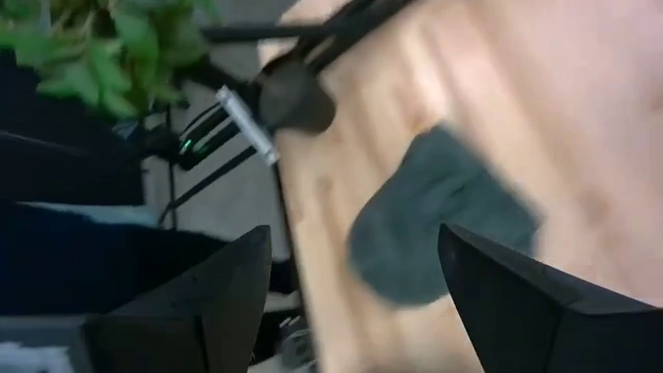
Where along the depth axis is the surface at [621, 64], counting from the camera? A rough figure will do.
34 centimetres
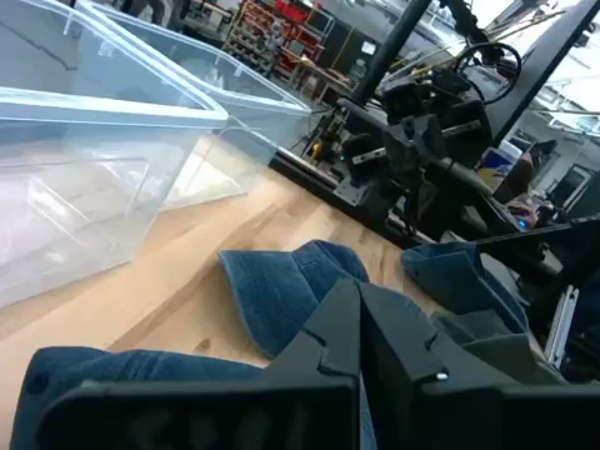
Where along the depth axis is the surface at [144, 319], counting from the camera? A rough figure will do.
26 centimetres
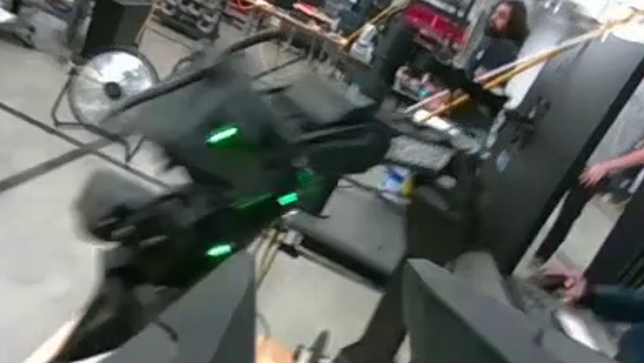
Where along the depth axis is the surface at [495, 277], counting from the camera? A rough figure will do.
114 centimetres
